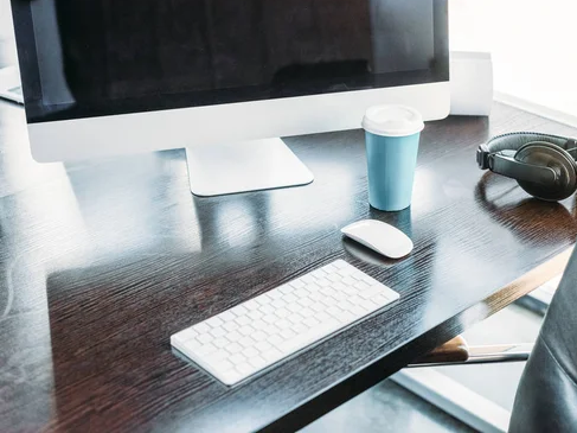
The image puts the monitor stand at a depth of 180 centimetres.
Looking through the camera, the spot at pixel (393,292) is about 151 centimetres away.
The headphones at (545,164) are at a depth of 171 centimetres.
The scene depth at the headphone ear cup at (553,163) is 170 centimetres.
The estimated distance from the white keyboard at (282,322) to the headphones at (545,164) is 47 centimetres.
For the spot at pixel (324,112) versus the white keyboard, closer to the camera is the white keyboard.
